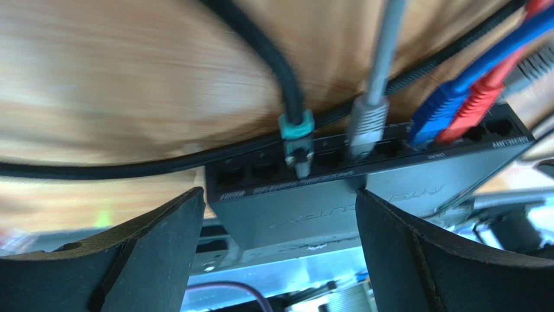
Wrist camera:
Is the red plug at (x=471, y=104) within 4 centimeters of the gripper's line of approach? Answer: no
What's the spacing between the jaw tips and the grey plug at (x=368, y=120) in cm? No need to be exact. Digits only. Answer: 6
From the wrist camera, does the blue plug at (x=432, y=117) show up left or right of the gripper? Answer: right
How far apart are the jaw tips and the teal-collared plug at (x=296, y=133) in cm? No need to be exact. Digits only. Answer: 5
